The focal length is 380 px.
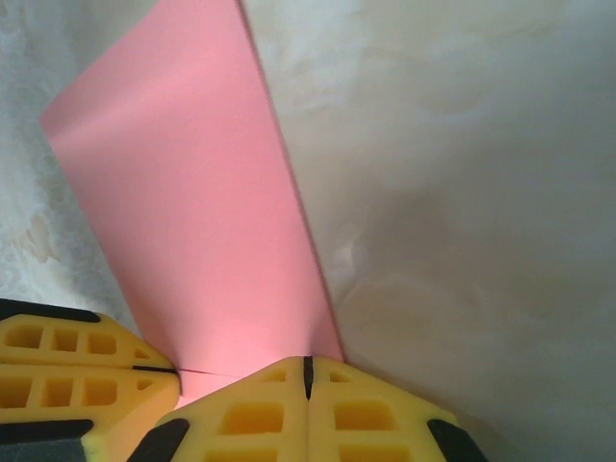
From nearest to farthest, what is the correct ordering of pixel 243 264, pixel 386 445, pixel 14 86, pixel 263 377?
pixel 386 445, pixel 263 377, pixel 243 264, pixel 14 86

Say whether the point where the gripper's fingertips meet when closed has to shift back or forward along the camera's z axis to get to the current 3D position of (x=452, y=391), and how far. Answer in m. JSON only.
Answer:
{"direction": "back", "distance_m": 0.021}

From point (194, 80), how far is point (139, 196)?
0.05 metres

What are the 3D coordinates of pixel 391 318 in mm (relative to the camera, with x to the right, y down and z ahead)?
(17, 17, 77)

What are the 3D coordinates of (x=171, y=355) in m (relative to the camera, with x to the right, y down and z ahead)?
(-0.052, 0.046, 0.143)

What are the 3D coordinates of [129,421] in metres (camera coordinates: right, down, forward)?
(-0.057, 0.060, 0.120)

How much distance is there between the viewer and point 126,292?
0.15 metres

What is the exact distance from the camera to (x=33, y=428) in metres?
0.10

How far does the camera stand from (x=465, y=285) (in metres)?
0.07

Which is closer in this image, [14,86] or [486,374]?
[486,374]

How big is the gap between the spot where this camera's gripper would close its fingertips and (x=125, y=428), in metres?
0.07

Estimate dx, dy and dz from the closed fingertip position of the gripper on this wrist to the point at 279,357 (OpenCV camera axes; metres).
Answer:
(-0.008, -0.002, 0.010)

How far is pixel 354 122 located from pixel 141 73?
7.0 centimetres

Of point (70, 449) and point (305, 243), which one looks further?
point (70, 449)

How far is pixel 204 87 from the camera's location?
9.1 centimetres

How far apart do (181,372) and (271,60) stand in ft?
0.38

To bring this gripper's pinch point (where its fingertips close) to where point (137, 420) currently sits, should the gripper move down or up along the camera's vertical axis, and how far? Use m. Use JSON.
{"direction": "down", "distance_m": 0.026}

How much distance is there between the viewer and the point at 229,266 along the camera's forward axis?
4.12 inches

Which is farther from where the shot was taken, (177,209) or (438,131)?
(177,209)

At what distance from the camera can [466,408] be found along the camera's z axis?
0.235 ft

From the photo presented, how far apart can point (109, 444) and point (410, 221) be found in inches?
4.40

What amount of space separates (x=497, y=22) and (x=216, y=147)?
6.5 cm

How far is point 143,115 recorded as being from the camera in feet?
0.36

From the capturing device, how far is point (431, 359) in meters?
0.07

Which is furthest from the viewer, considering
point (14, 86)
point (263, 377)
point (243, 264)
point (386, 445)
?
point (14, 86)

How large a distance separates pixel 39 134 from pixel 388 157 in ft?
0.55

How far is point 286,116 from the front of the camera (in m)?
0.08
